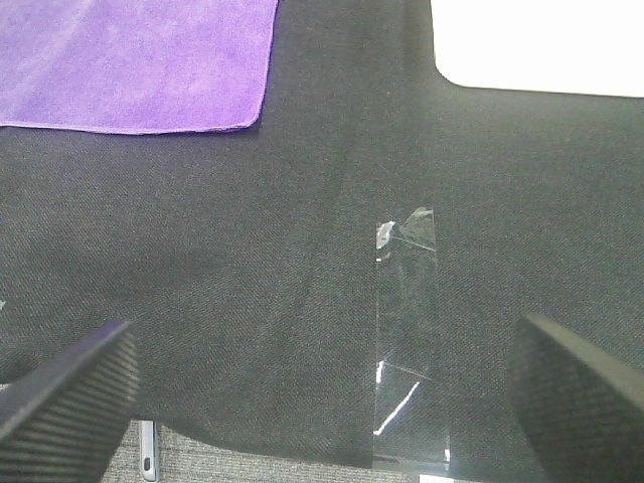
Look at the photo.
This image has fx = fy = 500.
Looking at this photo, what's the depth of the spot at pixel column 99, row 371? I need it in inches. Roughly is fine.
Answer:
The spot at pixel column 99, row 371 sits about 4 inches away.
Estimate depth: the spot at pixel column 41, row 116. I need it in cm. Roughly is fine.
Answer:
Maybe 45 centimetres.
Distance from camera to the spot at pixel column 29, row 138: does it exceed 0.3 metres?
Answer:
yes
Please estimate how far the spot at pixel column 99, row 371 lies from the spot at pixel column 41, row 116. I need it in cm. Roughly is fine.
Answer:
About 42 centimetres apart.
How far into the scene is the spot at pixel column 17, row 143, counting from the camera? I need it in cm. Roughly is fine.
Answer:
43 centimetres, roughly.
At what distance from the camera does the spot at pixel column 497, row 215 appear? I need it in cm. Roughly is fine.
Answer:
It's roughly 40 centimetres from the lens.
